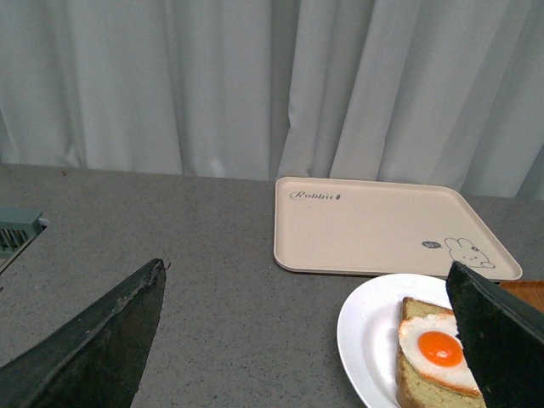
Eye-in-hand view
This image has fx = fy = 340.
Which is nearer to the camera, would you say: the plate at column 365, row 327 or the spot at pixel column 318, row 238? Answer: The plate at column 365, row 327.
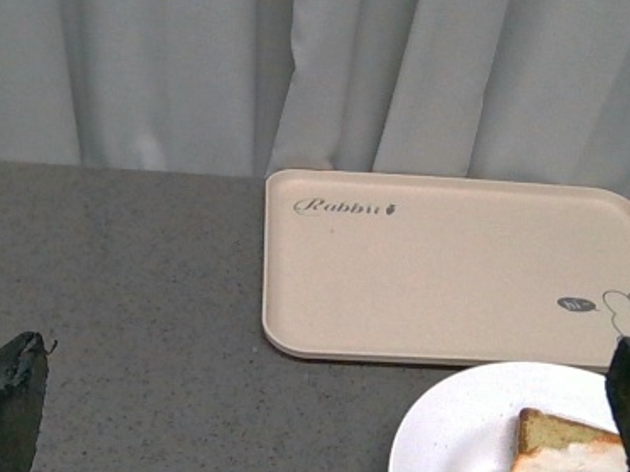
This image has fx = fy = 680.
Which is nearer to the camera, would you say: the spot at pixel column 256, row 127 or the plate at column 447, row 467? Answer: The plate at column 447, row 467.
